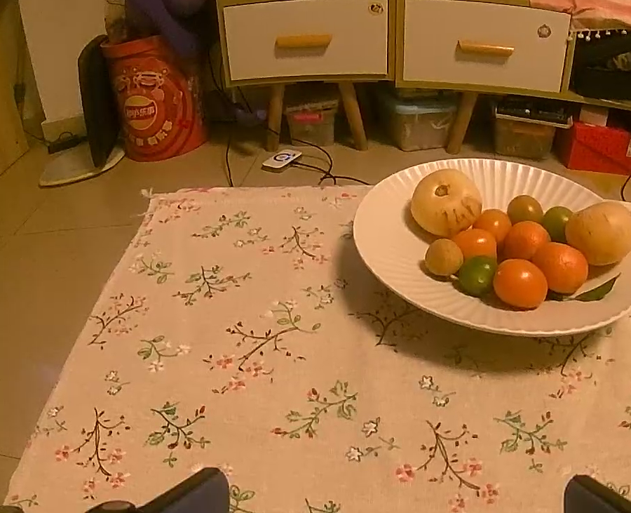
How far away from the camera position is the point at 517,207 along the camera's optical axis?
0.38 m

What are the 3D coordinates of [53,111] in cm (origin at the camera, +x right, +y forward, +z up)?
(-91.7, 161.4, 53.4)

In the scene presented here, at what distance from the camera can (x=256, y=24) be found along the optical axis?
110.4 cm

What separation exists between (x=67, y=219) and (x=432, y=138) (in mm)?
926

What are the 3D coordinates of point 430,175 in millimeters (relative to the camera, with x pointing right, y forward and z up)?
(83, 379, 61)

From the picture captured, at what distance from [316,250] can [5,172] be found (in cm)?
162.0

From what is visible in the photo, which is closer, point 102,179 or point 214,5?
point 214,5

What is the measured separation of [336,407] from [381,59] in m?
0.99

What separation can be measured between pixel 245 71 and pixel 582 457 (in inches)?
44.40

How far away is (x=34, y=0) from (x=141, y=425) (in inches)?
65.90

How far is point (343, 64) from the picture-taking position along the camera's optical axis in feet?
3.72

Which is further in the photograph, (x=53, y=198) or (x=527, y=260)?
(x=53, y=198)

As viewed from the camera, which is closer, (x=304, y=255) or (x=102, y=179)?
(x=304, y=255)

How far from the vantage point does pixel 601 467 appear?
0.24 metres

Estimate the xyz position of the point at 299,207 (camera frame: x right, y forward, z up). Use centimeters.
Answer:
(-1.5, 46.5, 4.4)

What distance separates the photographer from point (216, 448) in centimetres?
27.2

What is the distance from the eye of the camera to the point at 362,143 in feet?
4.21

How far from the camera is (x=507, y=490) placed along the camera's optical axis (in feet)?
0.77

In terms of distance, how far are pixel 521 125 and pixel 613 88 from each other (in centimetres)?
24.7

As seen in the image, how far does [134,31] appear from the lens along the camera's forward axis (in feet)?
4.02

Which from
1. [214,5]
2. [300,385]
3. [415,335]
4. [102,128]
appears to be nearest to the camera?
[300,385]

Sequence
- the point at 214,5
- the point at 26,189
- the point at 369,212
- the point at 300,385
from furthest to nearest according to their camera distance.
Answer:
1. the point at 26,189
2. the point at 214,5
3. the point at 369,212
4. the point at 300,385

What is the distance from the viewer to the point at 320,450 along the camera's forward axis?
0.27 meters
